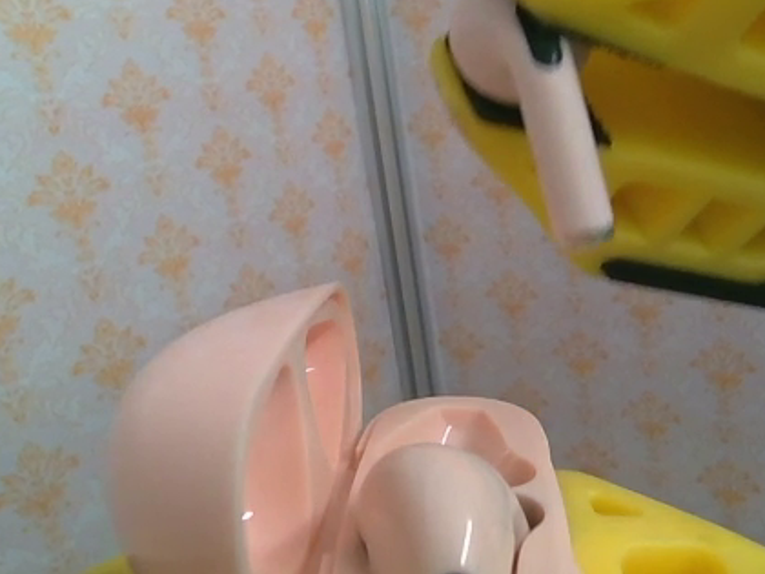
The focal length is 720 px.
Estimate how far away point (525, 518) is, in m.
0.068
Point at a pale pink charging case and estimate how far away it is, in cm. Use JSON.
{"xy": [244, 460], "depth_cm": 5.4}
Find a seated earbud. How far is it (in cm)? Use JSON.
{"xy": [443, 525], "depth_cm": 5.7}
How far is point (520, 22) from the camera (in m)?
0.070
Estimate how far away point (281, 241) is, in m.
0.676
